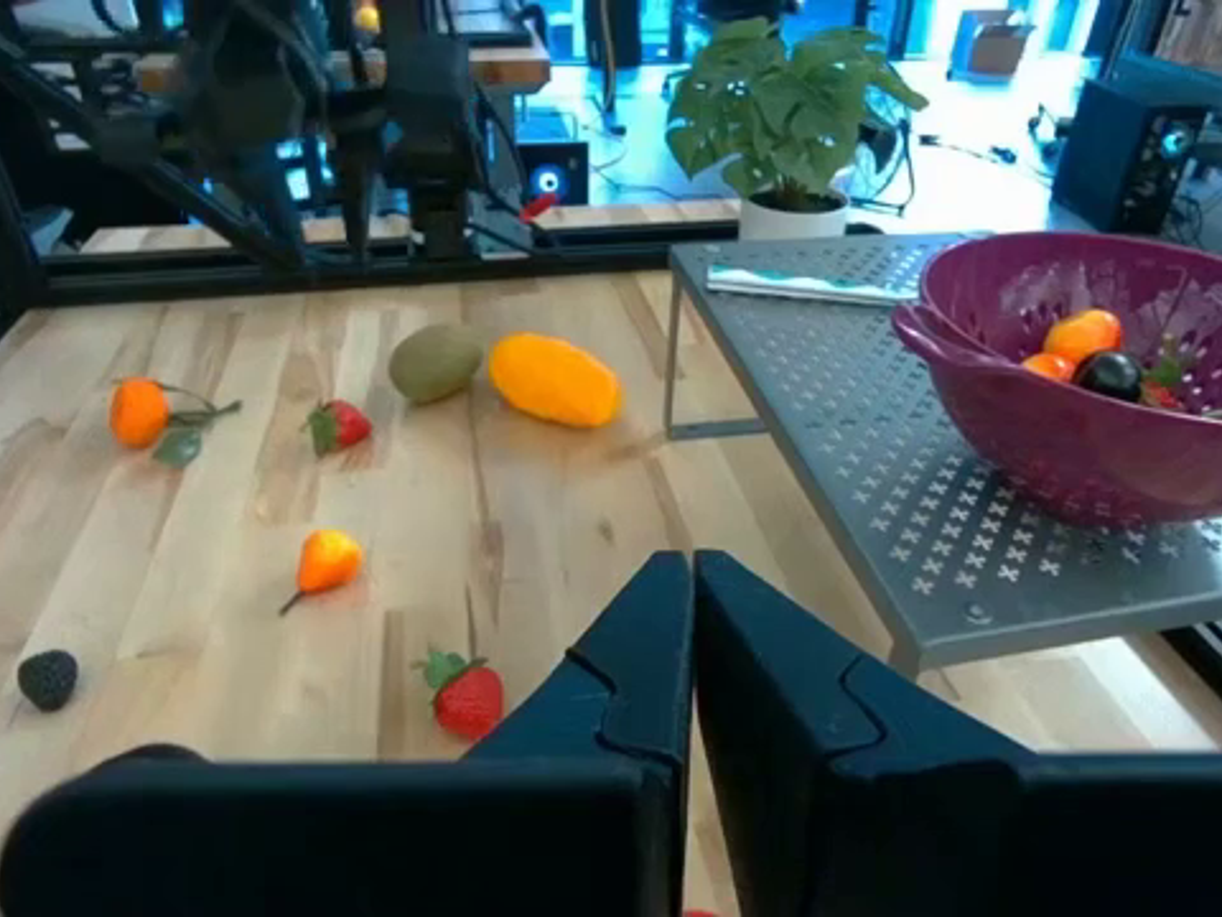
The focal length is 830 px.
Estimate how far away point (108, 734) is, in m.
0.375
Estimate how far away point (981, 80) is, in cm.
472.3
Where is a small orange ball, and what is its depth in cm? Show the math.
Location: (141, 398)
Opposite edges: (140, 378), (140, 447)
Size in the image = 447 − 378 = 69 px
Real size ≈ 4.5 cm
Distance from the camera = focal length × real size / size in the image = 830 × 4.5 / 69 = 54.1 cm
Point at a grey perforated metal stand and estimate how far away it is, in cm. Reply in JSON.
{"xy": [996, 582], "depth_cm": 27.4}
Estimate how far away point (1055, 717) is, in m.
0.394
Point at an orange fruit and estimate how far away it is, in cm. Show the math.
Location: (1085, 332)
Opposite edges: (1048, 351), (1118, 321)
Size in the image = √((1118 − 1048)² + (351 − 321)²) = 76 px
Real size ≈ 2.9 cm
Distance from the camera = focal length × real size / size in the image = 830 × 2.9 / 76 = 31.7 cm
